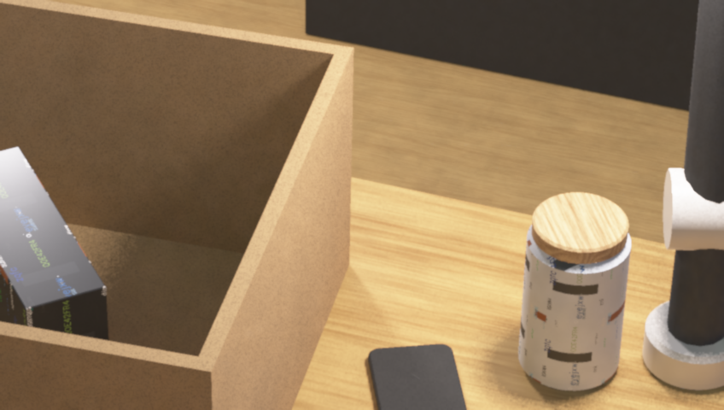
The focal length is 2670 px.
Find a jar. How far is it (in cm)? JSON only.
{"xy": [574, 291], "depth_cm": 205.4}
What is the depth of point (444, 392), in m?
2.108
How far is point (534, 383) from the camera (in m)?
2.131
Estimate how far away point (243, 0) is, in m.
3.827
